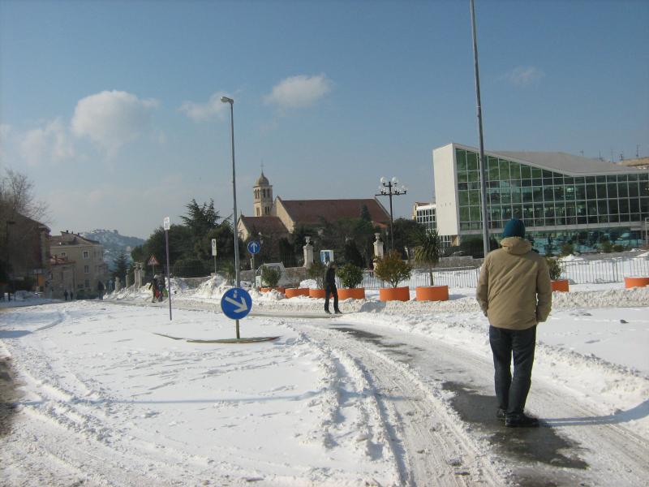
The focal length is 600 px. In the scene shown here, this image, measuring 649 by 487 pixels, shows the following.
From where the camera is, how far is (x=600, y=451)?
4691 millimetres

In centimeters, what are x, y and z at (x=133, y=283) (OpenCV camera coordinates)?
(-1950, 410, 6097)

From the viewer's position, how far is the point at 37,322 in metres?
21.7

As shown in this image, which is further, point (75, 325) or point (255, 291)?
point (255, 291)

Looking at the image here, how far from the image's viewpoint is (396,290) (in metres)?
20.8

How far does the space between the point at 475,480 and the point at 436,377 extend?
3584 millimetres

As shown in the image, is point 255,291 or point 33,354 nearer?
point 33,354

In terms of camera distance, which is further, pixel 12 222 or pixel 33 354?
pixel 12 222

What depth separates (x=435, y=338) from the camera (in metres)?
11.6

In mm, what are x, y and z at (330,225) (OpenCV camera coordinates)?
(708, -2124, 69500)

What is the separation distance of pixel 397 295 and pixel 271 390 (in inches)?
552

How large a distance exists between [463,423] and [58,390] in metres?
5.32

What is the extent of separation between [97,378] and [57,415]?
82.5 inches

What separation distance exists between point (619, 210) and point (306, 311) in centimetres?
4805

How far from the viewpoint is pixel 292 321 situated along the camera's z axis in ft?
55.5

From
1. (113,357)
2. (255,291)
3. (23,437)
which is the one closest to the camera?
(23,437)

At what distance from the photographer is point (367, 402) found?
639cm

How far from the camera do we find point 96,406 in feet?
22.4

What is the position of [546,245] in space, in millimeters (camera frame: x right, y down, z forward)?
(21905, 200, 58969)

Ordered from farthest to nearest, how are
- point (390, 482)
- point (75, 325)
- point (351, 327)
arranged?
point (75, 325) → point (351, 327) → point (390, 482)

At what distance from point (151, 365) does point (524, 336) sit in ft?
20.1

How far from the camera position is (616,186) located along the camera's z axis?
2323 inches

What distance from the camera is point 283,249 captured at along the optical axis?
6359 cm
